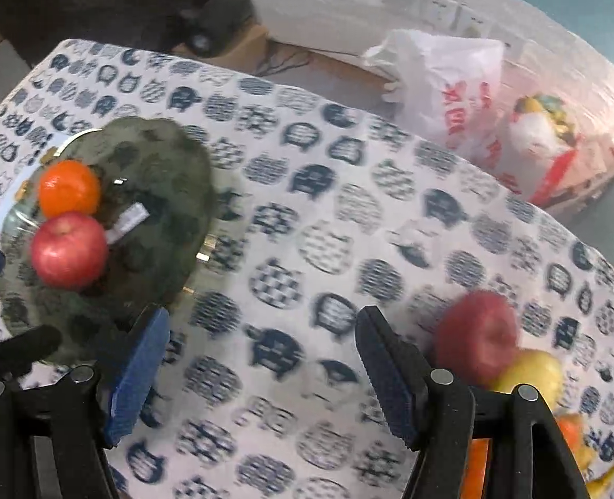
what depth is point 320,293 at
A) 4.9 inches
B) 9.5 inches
B)
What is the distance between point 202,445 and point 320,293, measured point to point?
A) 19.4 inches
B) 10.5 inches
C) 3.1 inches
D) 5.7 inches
D)
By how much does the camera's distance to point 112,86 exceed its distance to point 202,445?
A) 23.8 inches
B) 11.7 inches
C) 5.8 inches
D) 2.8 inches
C)
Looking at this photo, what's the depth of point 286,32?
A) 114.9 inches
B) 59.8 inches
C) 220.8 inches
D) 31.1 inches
D)
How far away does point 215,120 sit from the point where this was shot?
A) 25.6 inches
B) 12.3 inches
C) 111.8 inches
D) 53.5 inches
B)
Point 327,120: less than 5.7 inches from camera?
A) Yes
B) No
B)
